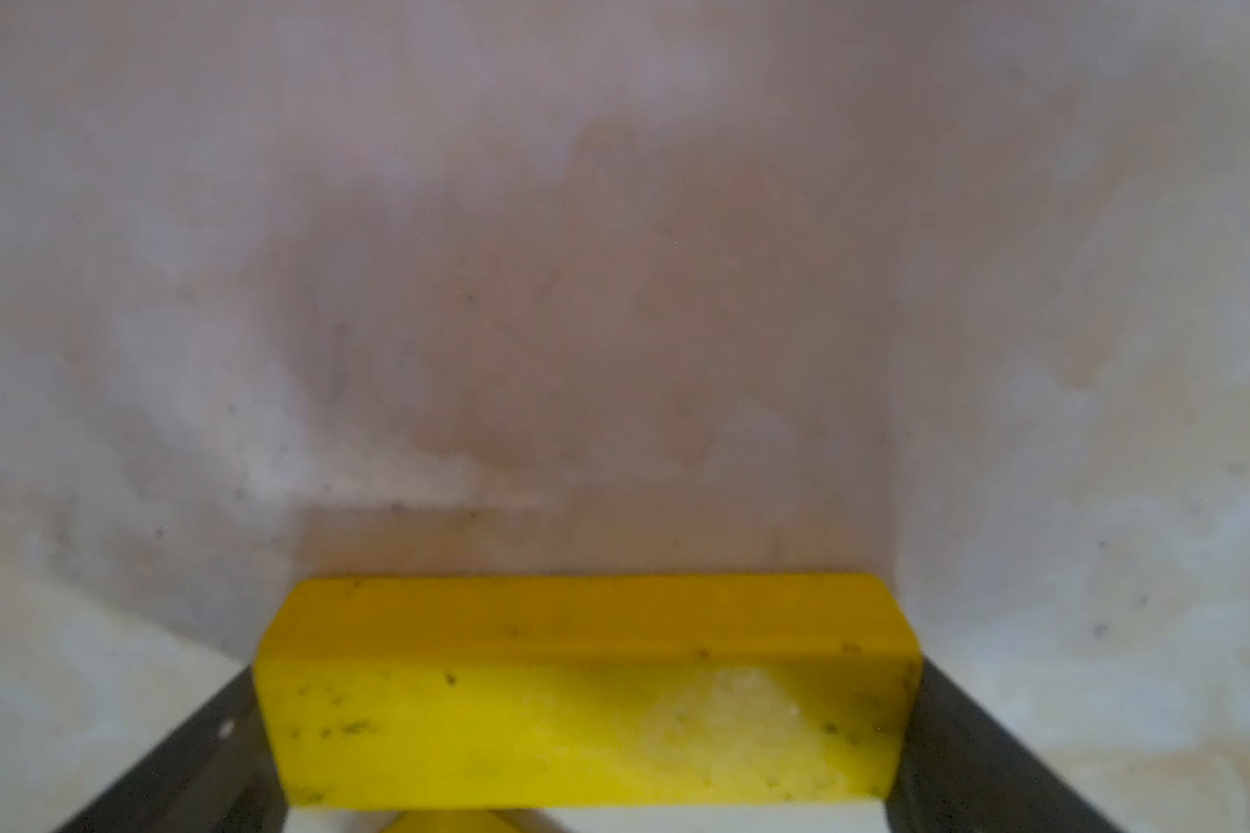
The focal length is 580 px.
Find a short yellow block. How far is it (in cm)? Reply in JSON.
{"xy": [443, 693], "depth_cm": 8.0}
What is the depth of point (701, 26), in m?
0.066
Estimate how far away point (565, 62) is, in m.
0.067
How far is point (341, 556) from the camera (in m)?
0.089
